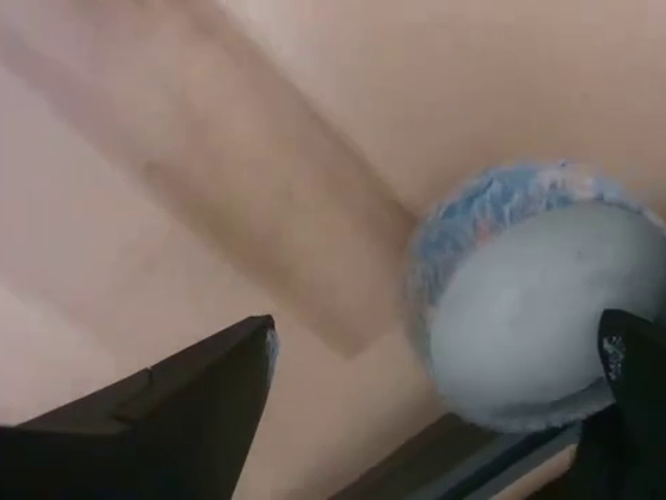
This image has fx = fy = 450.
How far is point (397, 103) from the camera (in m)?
0.107
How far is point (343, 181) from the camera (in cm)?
11.4
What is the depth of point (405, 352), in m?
0.136
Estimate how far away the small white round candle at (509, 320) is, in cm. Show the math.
Physical span ≈ 5.8 cm
Opposite edges: (442, 395), (624, 195)
Span in pixels = sqrt((624 - 442)^2 + (395 - 195)^2) = 270 px
Distance from the camera = focal length * physical span / span in pixels = 450 * 5.8 / 270 = 9.7 cm
